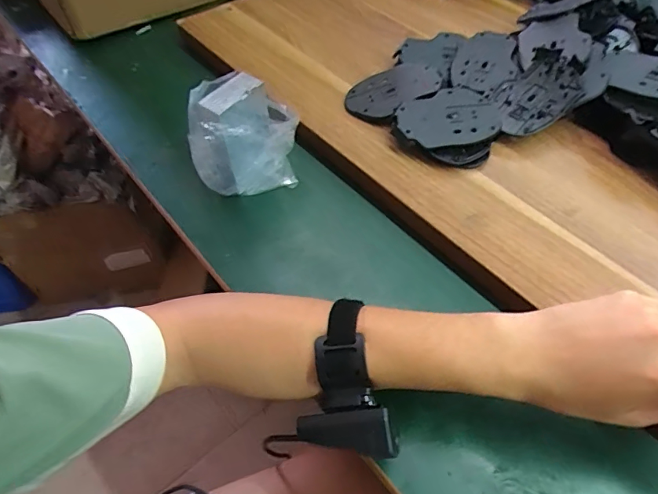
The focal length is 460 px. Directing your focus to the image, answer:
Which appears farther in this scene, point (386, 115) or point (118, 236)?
point (118, 236)

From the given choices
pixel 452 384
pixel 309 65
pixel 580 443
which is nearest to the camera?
pixel 452 384

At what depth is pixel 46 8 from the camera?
2.109ft

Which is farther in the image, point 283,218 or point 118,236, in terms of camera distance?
point 118,236

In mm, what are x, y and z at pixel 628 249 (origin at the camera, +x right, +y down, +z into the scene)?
(276, 2, 422)

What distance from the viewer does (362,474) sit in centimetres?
48.6

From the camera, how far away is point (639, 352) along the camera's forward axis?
10.09 inches

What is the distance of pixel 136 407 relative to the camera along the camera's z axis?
0.307 metres

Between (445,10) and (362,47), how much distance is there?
6.22 inches

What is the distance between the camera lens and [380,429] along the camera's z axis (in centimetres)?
31.0

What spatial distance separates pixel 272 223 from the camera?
46.4cm

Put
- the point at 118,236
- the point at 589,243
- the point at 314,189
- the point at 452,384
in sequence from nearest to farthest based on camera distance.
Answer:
the point at 452,384, the point at 589,243, the point at 314,189, the point at 118,236

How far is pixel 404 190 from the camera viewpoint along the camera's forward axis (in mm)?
457

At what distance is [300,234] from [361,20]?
0.390 meters

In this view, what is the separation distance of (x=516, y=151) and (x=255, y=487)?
1.491 ft

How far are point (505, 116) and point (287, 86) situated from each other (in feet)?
0.835

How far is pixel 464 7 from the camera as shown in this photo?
712 millimetres

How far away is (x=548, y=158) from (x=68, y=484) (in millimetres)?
1068

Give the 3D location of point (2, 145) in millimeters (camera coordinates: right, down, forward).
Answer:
(-592, -185, 831)

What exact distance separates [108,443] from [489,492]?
35.26 inches

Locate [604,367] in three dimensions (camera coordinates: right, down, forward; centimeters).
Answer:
(15.9, 7.0, 26.4)

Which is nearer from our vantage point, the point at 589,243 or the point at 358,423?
the point at 358,423

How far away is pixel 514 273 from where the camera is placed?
16.14 inches
